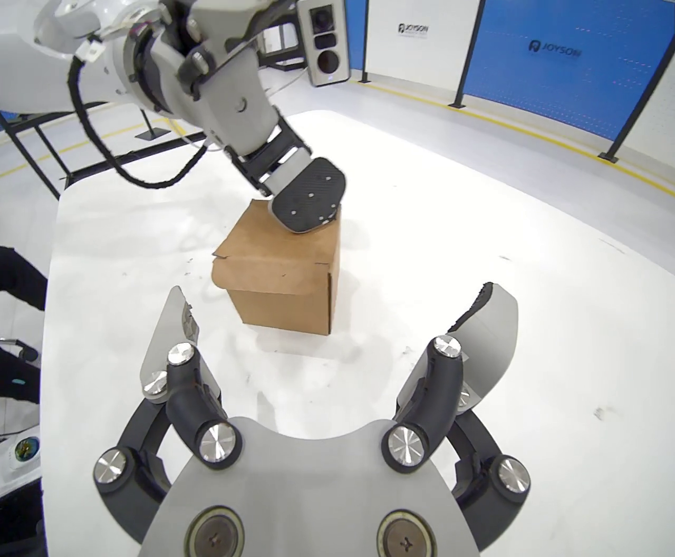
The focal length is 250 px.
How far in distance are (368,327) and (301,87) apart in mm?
3499

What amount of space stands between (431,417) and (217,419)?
5.4 cm

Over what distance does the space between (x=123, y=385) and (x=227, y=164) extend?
14.67 inches

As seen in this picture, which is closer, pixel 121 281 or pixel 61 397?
pixel 61 397

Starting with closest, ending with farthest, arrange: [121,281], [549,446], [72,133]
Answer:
[549,446] → [121,281] → [72,133]

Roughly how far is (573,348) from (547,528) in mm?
136

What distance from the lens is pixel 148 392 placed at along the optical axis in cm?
7.6

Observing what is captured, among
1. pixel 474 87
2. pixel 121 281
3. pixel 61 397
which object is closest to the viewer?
pixel 61 397

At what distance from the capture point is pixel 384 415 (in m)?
0.179

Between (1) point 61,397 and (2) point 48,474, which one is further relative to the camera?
(1) point 61,397

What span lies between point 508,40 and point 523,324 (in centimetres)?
271.2

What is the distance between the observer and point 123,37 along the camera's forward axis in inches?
6.00

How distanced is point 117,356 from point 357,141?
47.9 centimetres

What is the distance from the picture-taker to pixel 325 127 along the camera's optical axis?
0.527 meters

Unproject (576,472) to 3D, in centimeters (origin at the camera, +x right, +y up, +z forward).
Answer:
(16.6, -12.7, 14.6)

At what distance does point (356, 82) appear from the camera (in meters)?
2.891

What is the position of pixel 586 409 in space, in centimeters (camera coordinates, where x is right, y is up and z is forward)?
(19.6, -9.8, 16.9)

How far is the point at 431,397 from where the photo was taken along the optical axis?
0.219 feet

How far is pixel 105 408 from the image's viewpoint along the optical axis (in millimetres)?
193

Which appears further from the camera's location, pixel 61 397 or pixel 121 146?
pixel 121 146

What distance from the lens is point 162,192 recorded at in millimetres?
404

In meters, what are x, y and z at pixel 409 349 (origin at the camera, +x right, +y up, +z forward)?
(0.072, -0.062, 0.210)

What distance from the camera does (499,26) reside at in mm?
1737
